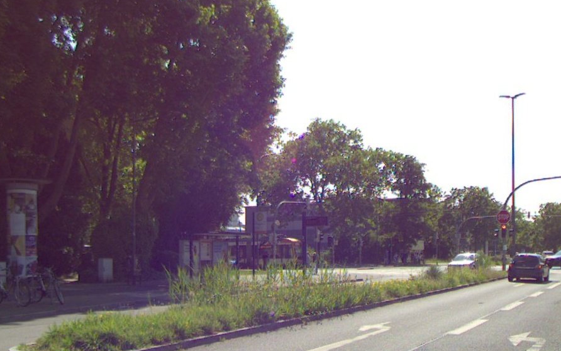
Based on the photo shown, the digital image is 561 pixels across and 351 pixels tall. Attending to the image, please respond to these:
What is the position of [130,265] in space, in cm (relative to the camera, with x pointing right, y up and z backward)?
(-669, -385, -2733)

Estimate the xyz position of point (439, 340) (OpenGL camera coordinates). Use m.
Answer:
(2.57, -2.55, -9.77)

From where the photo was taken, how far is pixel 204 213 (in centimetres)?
4072

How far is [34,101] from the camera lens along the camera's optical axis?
22.5m

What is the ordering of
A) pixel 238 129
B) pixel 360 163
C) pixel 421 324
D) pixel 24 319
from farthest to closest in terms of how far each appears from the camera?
1. pixel 360 163
2. pixel 238 129
3. pixel 24 319
4. pixel 421 324

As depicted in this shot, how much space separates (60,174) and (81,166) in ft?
38.6

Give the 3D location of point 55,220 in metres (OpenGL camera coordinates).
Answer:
(-12.17, -2.35, -33.40)

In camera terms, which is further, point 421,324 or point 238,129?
point 238,129

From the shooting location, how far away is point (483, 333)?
35.2ft

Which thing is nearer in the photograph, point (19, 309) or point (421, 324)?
point (421, 324)

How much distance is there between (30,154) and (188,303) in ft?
70.3

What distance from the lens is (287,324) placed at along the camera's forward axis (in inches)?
448

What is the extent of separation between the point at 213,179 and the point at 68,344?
32.4m

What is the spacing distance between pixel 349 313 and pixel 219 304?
3.58 meters

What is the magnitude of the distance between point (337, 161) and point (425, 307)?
6251cm

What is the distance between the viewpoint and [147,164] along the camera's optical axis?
1392 inches

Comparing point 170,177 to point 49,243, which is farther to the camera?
point 170,177

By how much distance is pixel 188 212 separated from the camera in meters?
40.0

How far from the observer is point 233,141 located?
42.8 meters

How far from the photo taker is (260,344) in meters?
8.96

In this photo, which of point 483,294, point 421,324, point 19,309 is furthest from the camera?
point 483,294

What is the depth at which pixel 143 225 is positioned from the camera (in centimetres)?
3166

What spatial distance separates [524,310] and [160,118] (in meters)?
24.3
